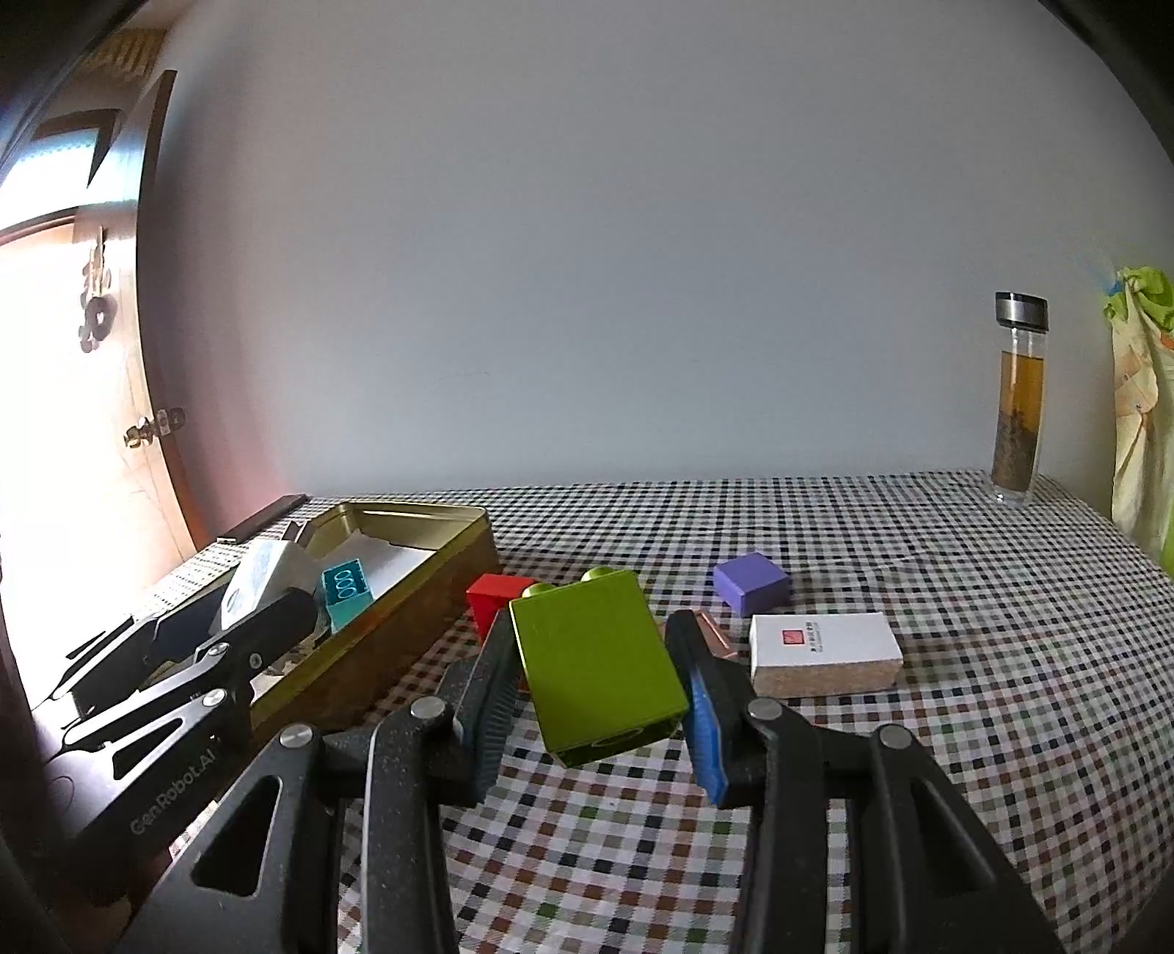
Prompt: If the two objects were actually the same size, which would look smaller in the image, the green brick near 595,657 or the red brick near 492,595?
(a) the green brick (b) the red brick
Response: b

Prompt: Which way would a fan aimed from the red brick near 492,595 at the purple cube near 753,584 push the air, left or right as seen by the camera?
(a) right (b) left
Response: a

